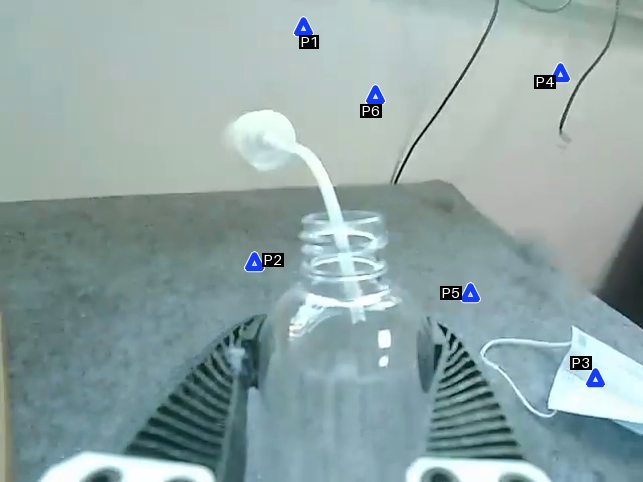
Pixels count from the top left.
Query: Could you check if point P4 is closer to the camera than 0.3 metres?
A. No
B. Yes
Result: A. No
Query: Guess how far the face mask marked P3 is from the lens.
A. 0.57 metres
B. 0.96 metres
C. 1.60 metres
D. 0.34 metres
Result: D. 0.34 metres
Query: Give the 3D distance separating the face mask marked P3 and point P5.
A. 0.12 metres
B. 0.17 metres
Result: A. 0.12 metres
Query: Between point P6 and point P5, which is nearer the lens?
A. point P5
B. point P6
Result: A. point P5
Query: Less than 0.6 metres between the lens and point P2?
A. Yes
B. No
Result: A. Yes
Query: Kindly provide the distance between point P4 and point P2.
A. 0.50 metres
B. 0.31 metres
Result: A. 0.50 metres
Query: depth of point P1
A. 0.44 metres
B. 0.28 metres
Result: A. 0.44 metres
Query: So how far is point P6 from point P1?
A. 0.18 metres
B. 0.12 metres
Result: B. 0.12 metres
